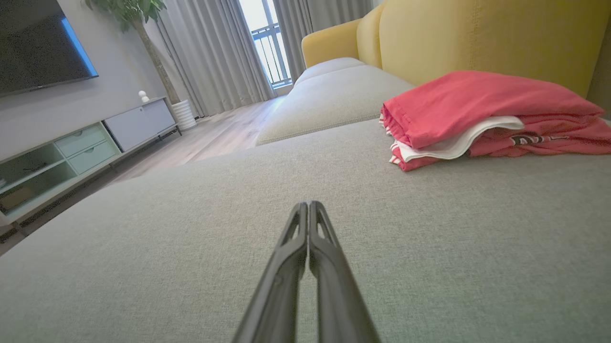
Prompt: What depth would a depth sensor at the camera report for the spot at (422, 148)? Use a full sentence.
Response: Along the camera's viewing axis, the spot at (422, 148) is 26 centimetres out.

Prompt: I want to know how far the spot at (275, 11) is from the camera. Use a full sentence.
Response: In this image, the depth of the spot at (275, 11) is roughly 314 centimetres.

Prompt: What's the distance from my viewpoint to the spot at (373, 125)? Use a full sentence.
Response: The spot at (373, 125) is at a depth of 43 centimetres.

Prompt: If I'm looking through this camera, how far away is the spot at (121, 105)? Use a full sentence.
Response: The camera sees the spot at (121, 105) at a depth of 258 centimetres.

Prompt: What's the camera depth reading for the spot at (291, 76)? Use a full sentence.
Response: Relative to the camera, the spot at (291, 76) sits at a depth of 355 centimetres.

